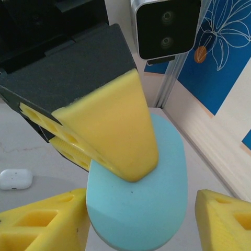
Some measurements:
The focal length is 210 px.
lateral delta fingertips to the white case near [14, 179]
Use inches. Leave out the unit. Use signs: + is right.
-10.1

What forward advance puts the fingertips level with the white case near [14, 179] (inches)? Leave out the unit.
9.6

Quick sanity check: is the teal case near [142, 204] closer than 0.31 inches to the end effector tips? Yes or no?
No.

